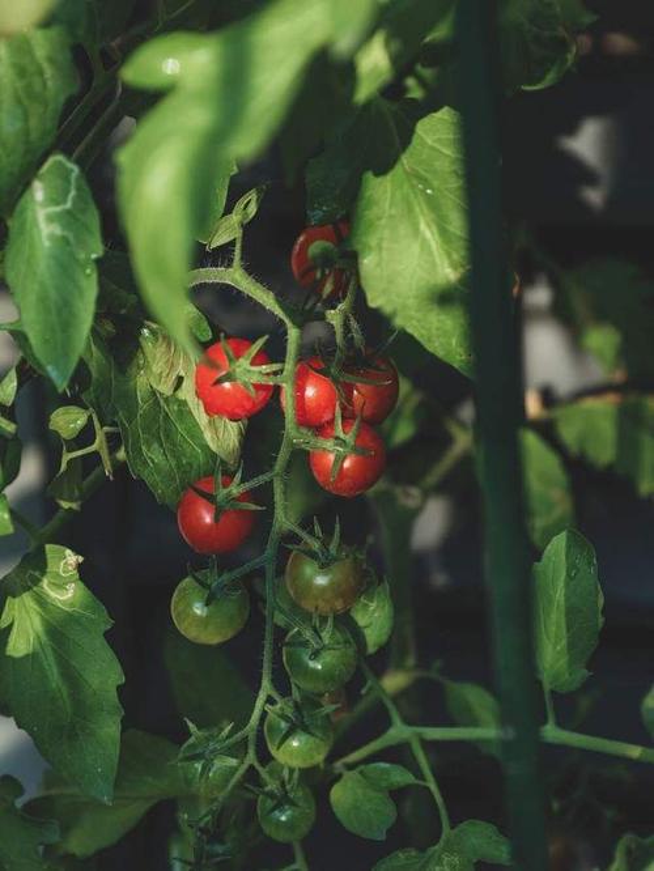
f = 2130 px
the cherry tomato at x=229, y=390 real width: 0.025 m.
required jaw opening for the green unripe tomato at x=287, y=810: 0.019 m.
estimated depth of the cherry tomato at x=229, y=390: 0.645 m.
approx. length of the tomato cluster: 0.188 m.
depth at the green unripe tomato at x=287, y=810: 0.682 m.
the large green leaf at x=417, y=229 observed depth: 0.644 m.
